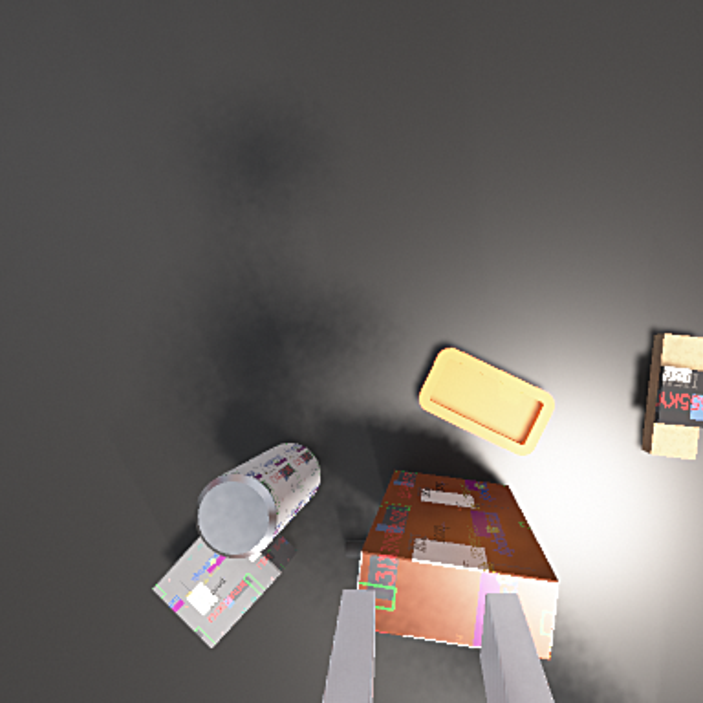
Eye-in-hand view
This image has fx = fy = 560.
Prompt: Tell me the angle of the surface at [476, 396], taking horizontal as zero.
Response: 0 deg

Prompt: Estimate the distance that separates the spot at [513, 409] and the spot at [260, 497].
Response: 21.5 cm

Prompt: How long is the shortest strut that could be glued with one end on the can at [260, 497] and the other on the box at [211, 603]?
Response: 1.8 cm

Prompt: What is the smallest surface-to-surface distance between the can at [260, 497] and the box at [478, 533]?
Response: 6.1 cm

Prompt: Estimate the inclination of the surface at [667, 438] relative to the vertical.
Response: 90 deg

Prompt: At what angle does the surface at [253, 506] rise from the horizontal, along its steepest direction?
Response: 1 deg

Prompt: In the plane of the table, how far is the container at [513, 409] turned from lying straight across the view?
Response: 26 deg

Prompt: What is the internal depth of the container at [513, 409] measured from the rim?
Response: 1.2 cm

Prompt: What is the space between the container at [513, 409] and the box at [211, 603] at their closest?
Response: 16.4 cm

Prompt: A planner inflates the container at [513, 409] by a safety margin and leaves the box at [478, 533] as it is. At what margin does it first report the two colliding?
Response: 2.9 cm

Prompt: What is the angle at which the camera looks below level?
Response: 81 deg

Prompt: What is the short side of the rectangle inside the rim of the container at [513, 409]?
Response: 3.8 cm

